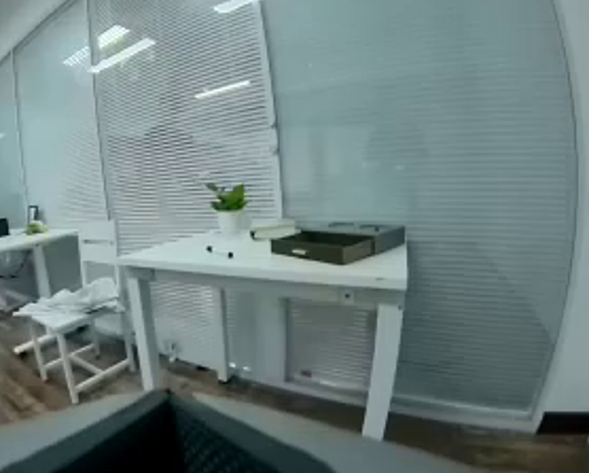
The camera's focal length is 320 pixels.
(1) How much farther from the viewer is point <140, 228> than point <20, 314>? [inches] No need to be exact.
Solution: 19 inches.
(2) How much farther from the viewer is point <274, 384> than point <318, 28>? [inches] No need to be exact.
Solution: 12 inches.
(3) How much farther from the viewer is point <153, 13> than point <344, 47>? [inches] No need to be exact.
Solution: 7 inches.
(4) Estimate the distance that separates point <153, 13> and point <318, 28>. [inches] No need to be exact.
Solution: 35 inches.
